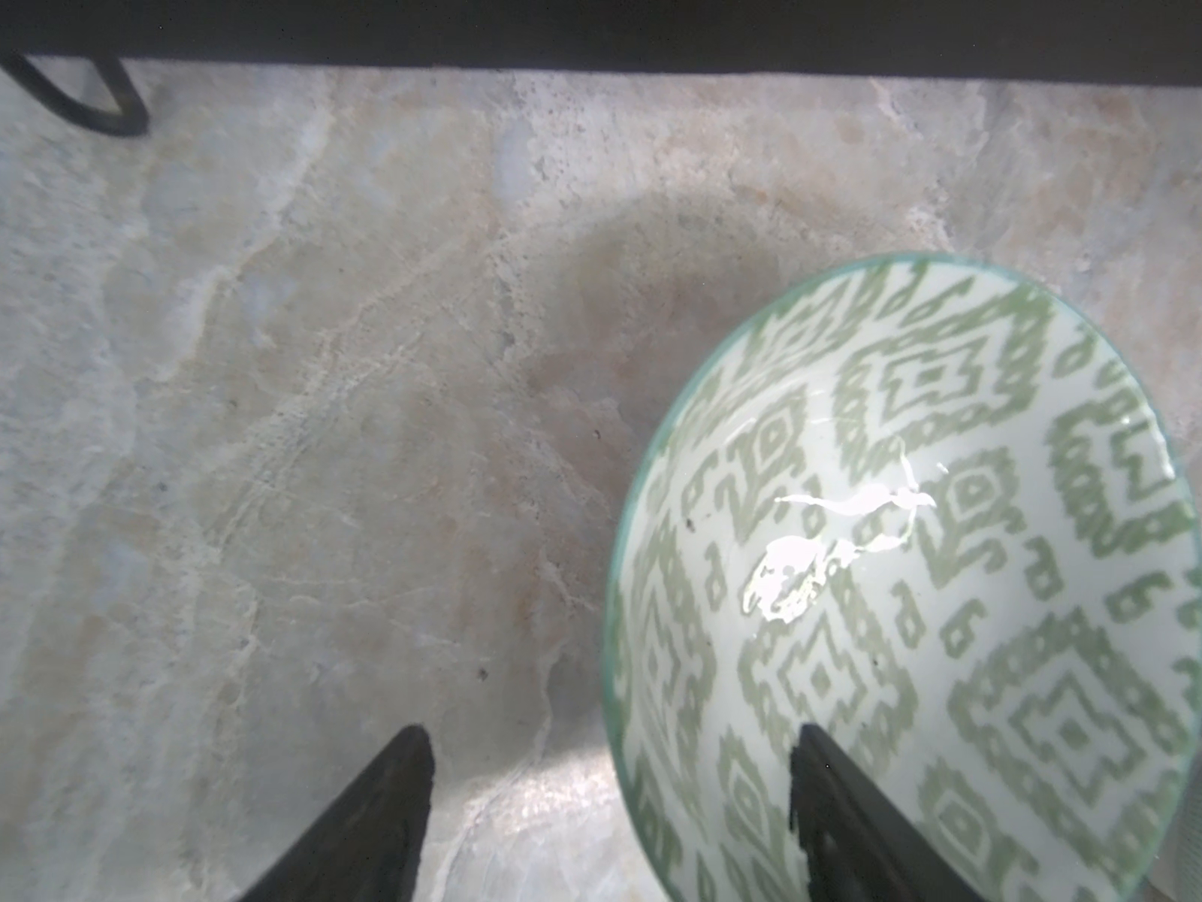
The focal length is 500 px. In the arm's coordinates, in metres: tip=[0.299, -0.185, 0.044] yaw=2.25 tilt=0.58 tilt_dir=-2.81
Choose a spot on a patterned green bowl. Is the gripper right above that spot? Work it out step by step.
Patterned green bowl: at (912, 561)
Going straight down, the gripper lands at: (614, 744)
Offset right in the image ~ 0.083 m
Offset up in the image ~ 0.028 m
Image right, in the arm's axes = (cos(yaw), sin(yaw)) = (cos(2.25), sin(2.25)) = (-0.628, 0.778)
Image up, in the arm's axes = (-sin(yaw), cos(yaw)) = (-0.778, -0.628)
Move = offset right * image right + offset up * image up = 0.083 * (-0.628, 0.778) + 0.028 * (-0.778, -0.628) = (-0.074, 0.047) m
New position = tip + move = (0.299, -0.185) + (-0.074, 0.047) = (0.225, -0.138) m
Length of the move = sqrt((-0.074)**2 + 0.047**2) = 0.088 m
Lined up (within 0.02 m)? 0.088 >= 0.02, so no
